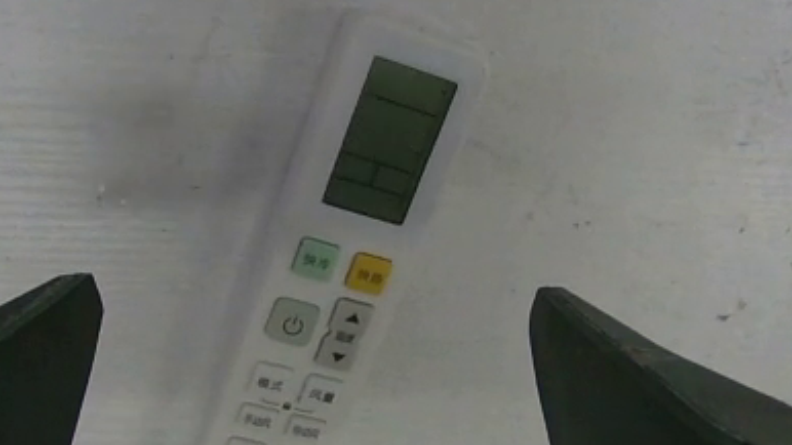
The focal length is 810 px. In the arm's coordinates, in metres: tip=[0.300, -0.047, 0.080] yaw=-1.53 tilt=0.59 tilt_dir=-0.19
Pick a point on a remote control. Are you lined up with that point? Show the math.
Remote control: at (333, 284)
Spot straight below the gripper: (290, 217)
Offset right in the image ≈ 0.010 m
Offset up in the image ≈ -0.018 m
Image right, in the arm's axes = (cos(yaw), sin(yaw)) = (cos(-1.53), sin(-1.53)) = (0.041, -0.999)
Image up, in the arm's axes = (-sin(yaw), cos(yaw)) = (0.999, 0.041)
Move = offset right * image right + offset up * image up = 0.010 * (0.041, -0.999) + (-0.018) * (0.999, 0.041) = (-0.018, -0.011) m
Target = tip + move = (0.300, -0.047) + (-0.018, -0.011) = (0.282, -0.058) m
Distance to move = sqrt((-0.018)^2 + (-0.011)^2) = 0.021 m
Lined up (within 0.02 m)? 0.021 >= 0.02, so no
